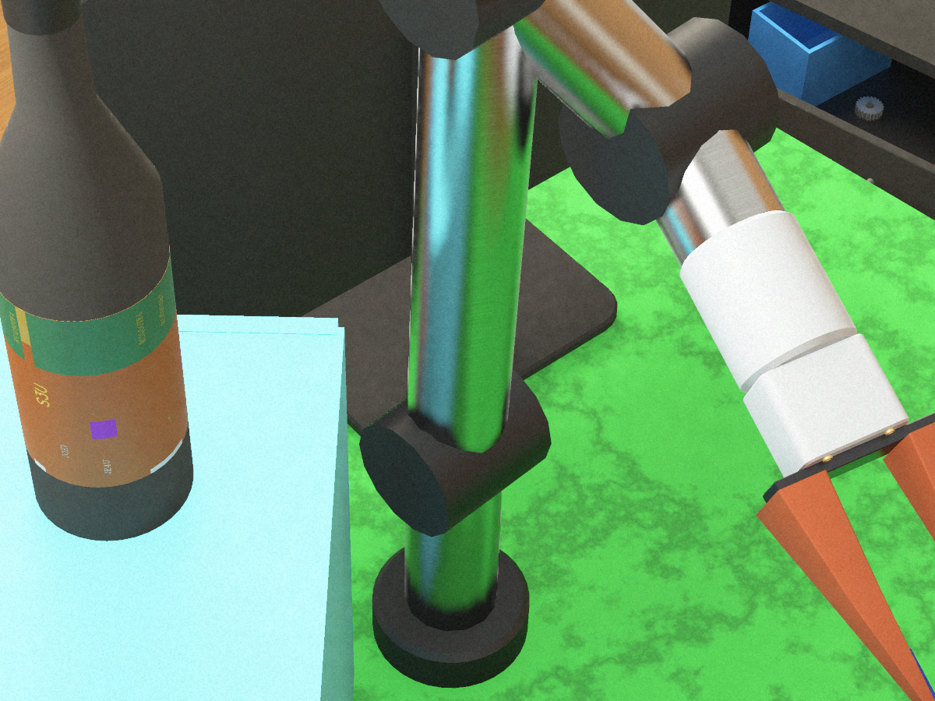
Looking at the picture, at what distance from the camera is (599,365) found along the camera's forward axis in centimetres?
153.1

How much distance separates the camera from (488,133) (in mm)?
1030

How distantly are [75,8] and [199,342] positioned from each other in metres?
0.306

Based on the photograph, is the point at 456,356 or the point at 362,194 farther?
the point at 362,194

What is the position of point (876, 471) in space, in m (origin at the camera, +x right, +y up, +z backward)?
(0.274, -0.081, -1.472)

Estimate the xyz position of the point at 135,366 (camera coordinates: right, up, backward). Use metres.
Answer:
(-0.143, -0.007, -0.949)

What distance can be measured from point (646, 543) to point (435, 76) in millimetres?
502

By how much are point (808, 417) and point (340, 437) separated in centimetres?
23.8

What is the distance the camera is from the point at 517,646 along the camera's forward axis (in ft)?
4.437

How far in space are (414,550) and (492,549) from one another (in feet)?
0.151

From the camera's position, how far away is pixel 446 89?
3.328ft

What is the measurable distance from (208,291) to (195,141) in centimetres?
12.5

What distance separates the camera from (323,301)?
1.451m

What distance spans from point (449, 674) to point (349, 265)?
0.931 ft

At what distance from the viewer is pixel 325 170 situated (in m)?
1.368

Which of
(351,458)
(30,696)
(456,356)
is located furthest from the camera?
(351,458)

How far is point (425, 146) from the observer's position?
1053 millimetres

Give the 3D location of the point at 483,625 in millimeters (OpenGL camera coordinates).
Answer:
(10, -167, -1338)

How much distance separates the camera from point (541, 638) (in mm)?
1375

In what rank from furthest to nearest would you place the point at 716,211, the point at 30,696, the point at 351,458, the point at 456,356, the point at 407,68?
1. the point at 351,458
2. the point at 407,68
3. the point at 456,356
4. the point at 716,211
5. the point at 30,696

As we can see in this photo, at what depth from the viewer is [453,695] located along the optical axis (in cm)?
134.5

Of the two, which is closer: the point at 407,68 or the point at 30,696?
the point at 30,696
